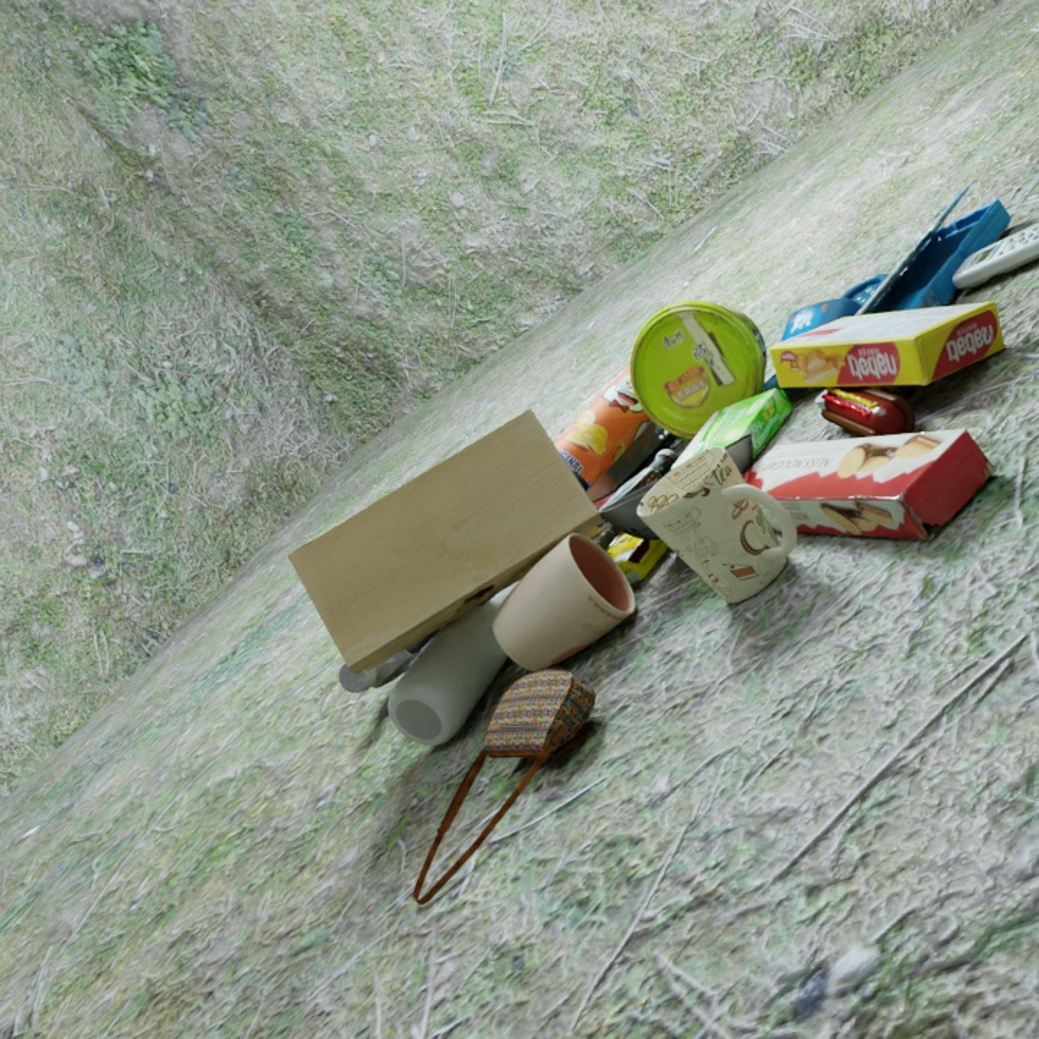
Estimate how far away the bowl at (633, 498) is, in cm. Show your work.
Edge pixels: (619, 532), (747, 435)
Physical size across the view ≈ 13.9 cm
Size in pixels = sqrt((747 - 619)^2 + (532 - 435)^2) = 161 px
Focal length ≈ 1320 px
Distance from the camera = focal length * physical size / size in pixels = 1320 * 13.9 / 161 = 114.0 cm
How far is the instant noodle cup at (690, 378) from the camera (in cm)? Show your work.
Edge pixels: (629, 369), (766, 369)
Physical size across the view ≈ 14.7 cm
Size in pixels = 766 - 629 = 137 px
Distance from the camera = focal length * physical size / size in pixels = 1320 * 14.7 / 137 = 141.6 cm
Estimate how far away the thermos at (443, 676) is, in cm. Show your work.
Edge pixels: (513, 586), (395, 727)
Physical size across the view ≈ 17.3 cm
Size in pixels = sqrt((513 - 395)^2 + (727 - 586)^2) = 184 px
Distance from the camera = focal length * physical size / size in pixels = 1320 * 17.3 / 184 = 124.1 cm
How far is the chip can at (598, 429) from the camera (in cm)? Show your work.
Edge pixels: (628, 373), (592, 501)
Physical size across the view ≈ 14.7 cm
Size in pixels = sqrt((628 - 592)^2 + (501 - 373)^2) = 133 px
Distance from the camera = focal length * physical size / size in pixels = 1320 * 14.7 / 133 = 145.9 cm
